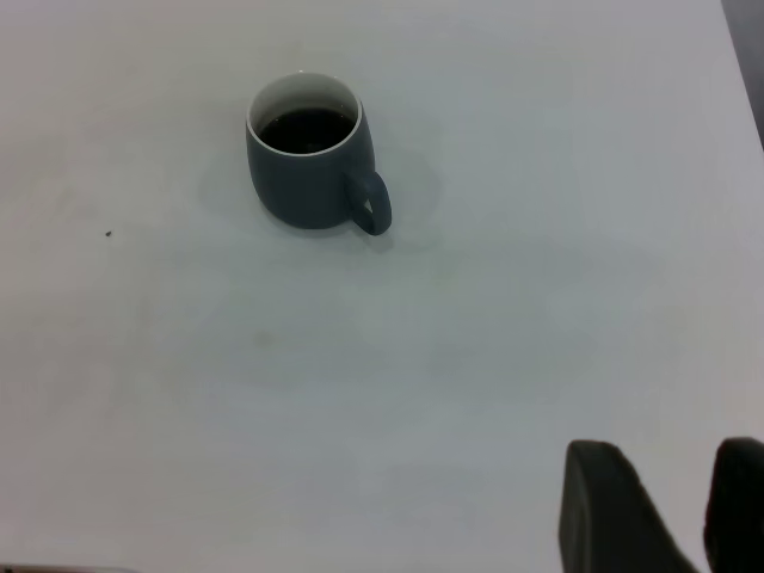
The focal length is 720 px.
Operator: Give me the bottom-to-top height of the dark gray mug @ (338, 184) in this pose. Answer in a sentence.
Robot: As it sits, the dark gray mug @ (338, 184) is 8 cm tall.
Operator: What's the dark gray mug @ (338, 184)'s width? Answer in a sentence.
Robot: Width-wise, the dark gray mug @ (338, 184) comes in at 9 cm.
